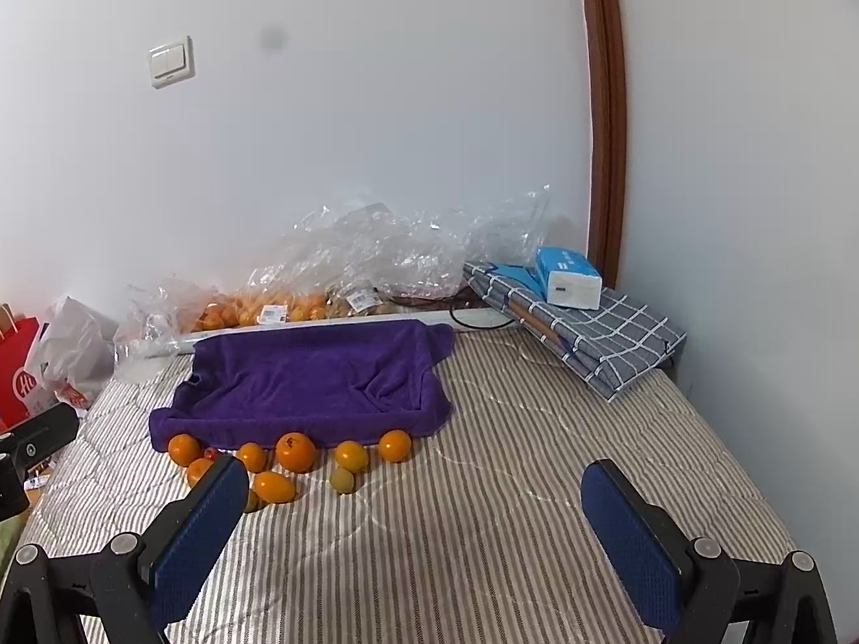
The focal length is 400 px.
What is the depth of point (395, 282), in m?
0.650
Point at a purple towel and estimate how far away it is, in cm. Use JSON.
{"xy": [335, 383], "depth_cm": 52.0}
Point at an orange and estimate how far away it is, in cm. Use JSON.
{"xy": [296, 453], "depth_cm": 38.7}
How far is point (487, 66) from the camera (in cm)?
57.6
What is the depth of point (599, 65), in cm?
54.7
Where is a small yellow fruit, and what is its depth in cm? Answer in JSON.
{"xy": [350, 456], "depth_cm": 38.6}
